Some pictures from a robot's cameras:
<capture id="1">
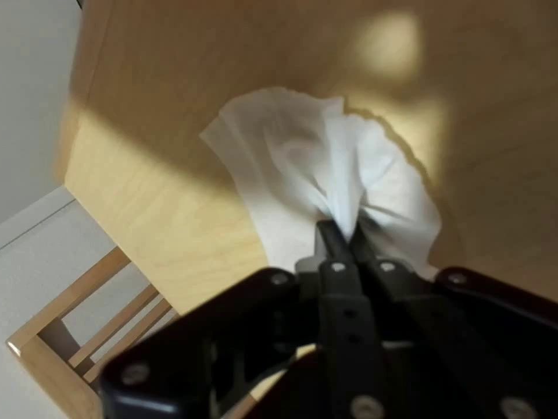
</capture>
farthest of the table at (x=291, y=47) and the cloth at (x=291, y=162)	cloth
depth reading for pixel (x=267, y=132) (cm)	16.5
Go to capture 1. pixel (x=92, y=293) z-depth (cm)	94.8
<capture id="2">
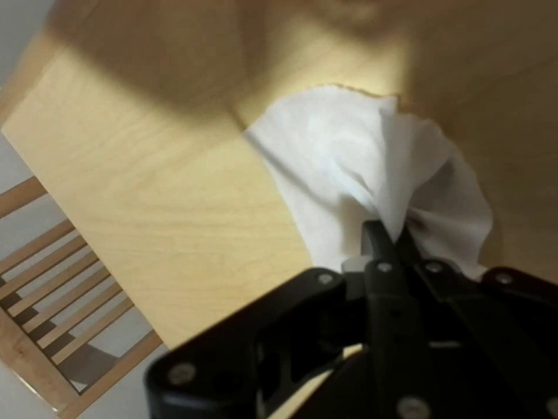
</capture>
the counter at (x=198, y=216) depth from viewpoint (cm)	26.8
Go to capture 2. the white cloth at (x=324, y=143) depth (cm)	16.2
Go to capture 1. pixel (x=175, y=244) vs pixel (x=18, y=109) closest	pixel (x=175, y=244)
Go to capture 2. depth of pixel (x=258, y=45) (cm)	16.1
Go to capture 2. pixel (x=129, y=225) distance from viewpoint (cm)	35.0
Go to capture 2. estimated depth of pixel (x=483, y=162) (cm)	12.9
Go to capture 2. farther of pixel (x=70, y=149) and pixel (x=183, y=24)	pixel (x=70, y=149)
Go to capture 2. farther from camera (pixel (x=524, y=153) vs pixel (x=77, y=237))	pixel (x=77, y=237)
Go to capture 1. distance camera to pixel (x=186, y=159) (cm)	21.7
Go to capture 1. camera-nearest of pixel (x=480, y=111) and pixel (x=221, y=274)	pixel (x=480, y=111)
